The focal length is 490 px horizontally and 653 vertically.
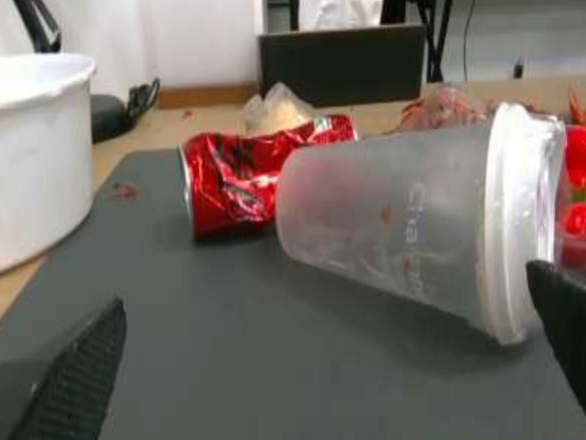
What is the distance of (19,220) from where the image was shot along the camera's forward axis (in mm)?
324

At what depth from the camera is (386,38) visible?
0.653 m

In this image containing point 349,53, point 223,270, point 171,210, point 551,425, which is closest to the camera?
point 551,425

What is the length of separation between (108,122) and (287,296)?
1.332 ft

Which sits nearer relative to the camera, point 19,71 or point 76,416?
point 76,416

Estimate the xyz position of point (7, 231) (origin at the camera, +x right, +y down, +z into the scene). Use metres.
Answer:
(-0.193, 0.006, 0.320)

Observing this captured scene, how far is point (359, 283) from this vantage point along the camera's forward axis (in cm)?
28.6

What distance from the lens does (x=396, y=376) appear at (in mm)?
218

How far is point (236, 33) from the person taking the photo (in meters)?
0.701

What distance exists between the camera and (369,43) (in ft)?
2.126

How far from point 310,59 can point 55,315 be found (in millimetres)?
446

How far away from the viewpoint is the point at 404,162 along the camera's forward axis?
0.758 feet

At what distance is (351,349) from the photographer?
0.236 meters

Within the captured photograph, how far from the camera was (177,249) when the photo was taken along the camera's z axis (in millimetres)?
337

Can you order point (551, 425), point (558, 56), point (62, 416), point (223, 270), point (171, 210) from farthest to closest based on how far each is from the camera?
point (558, 56) > point (171, 210) > point (223, 270) > point (551, 425) > point (62, 416)

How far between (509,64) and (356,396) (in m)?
2.836

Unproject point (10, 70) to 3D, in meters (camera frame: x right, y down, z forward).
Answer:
(-0.265, -0.105, 0.448)

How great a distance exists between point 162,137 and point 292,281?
0.351m

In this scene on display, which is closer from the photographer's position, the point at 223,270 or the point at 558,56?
the point at 223,270

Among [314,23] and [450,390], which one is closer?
[450,390]

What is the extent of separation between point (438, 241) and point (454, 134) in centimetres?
3.9

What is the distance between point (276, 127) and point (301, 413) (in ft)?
0.782

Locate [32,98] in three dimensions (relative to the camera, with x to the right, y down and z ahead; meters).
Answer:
(-0.165, -0.057, 0.303)
